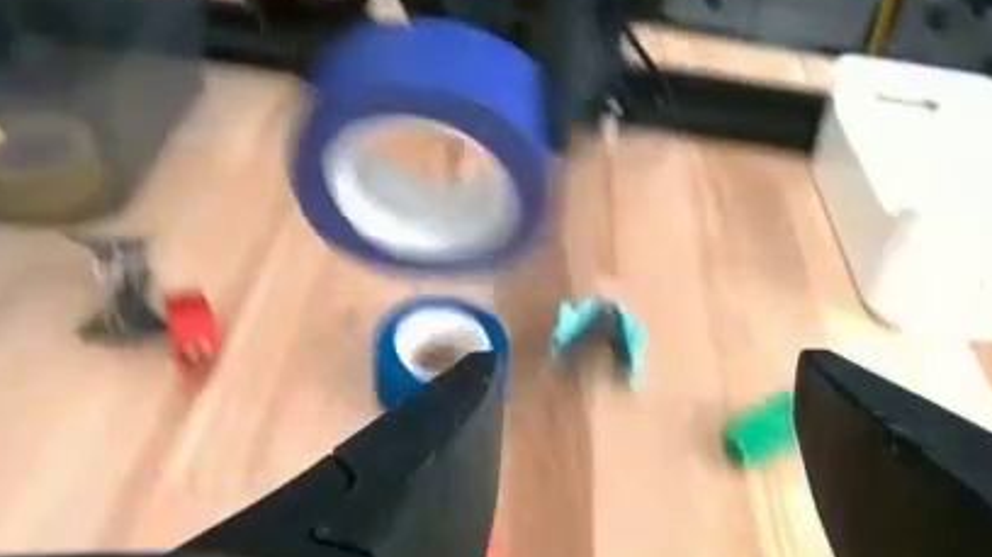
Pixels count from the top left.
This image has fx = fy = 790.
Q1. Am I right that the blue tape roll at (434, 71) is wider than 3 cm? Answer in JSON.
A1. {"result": true}

